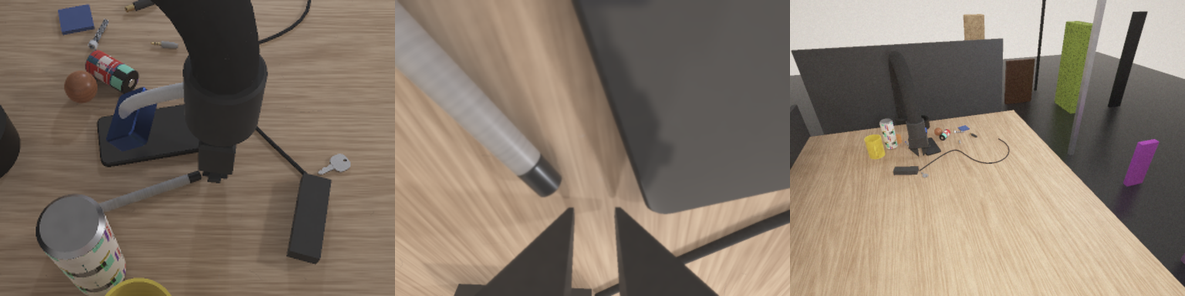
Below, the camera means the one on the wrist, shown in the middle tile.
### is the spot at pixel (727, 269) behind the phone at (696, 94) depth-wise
yes

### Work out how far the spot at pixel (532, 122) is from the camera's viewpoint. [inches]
~3.0 inches

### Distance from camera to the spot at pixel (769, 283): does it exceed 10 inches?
no

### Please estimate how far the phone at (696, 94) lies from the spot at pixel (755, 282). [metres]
~0.168 metres

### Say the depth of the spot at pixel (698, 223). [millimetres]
~113 millimetres

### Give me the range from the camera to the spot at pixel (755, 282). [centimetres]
~15.6 centimetres

